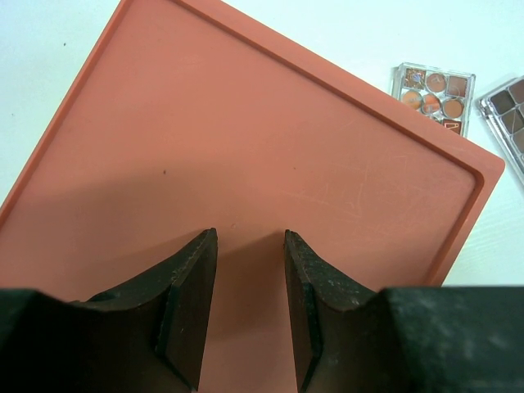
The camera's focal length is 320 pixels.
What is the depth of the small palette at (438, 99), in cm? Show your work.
Physical span ≈ 7.5 cm
Edge pixels: (393, 91), (470, 105)
Span in the image = sqrt((470 - 393)^2 + (105 - 91)^2) = 78 px
Depth = focal length * physical span / span in the image = 320 * 7.5 / 78 = 30.8 cm
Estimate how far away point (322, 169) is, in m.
0.153
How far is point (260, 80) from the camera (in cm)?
15.2
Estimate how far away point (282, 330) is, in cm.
15.3
